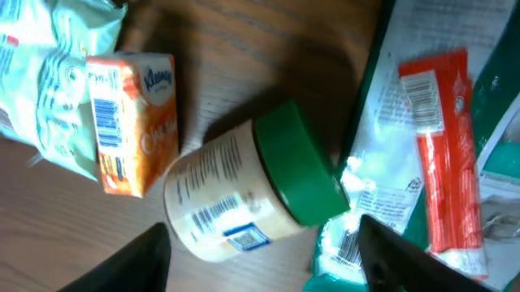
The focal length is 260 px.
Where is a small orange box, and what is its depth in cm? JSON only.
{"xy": [131, 76], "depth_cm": 11.9}
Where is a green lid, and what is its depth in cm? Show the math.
Pixel: (298, 165)
Edge pixels: (271, 111), (326, 221)
Size in the image = √((326 - 271)² + (221 - 111)²) = 123 px
True size ≈ 5.7 cm
Depth = focal length · true size / size in the image = 260 · 5.7 / 123 = 12.0 cm
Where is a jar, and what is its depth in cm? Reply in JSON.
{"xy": [253, 189], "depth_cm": 11.5}
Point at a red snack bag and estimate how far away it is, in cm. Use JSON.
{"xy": [435, 81], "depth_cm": 13.4}
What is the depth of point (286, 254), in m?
0.208
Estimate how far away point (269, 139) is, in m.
0.116
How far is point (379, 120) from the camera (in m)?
0.153
